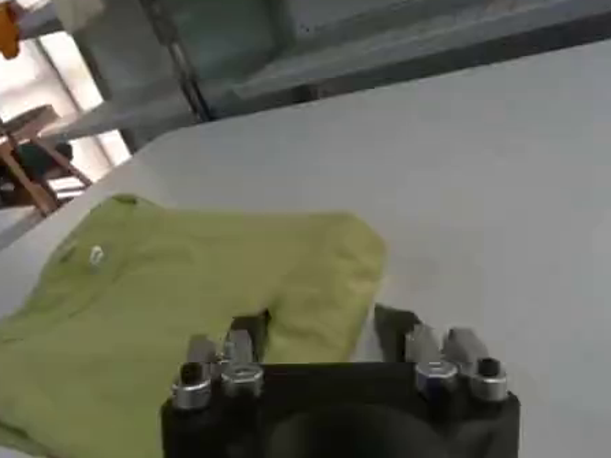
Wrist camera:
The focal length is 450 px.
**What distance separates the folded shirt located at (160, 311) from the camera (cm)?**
28.0 centimeters

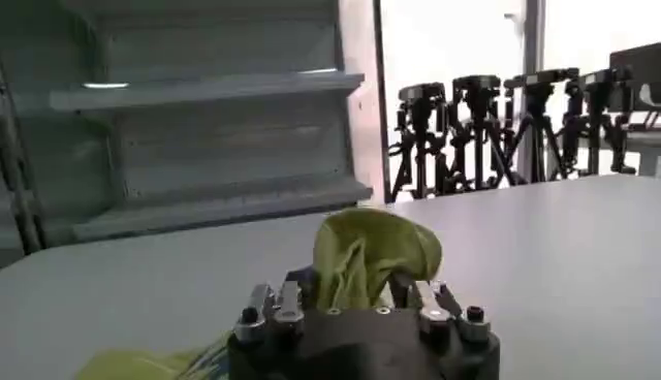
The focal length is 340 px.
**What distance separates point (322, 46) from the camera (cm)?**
139.6 centimeters

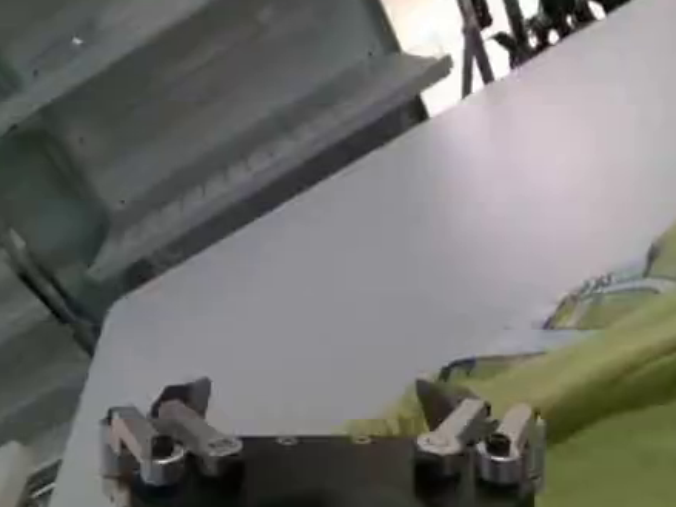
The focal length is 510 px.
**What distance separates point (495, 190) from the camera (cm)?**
46.7 centimeters

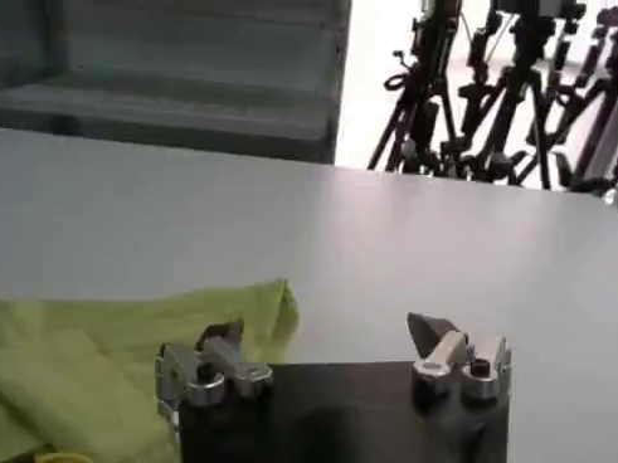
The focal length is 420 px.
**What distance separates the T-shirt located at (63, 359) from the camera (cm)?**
28.5 centimeters

